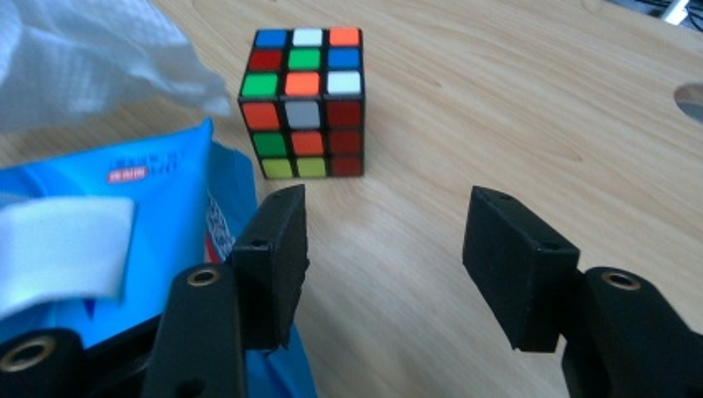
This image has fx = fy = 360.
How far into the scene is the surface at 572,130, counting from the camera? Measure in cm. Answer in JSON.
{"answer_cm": 21.8}
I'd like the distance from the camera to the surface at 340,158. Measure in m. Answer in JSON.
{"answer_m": 0.185}
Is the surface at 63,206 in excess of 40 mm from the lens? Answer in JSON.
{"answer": true}
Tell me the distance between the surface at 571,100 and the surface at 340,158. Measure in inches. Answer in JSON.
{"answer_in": 6.4}
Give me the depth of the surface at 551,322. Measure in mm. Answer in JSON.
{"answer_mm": 73}
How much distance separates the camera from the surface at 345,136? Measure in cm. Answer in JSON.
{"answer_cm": 17.2}
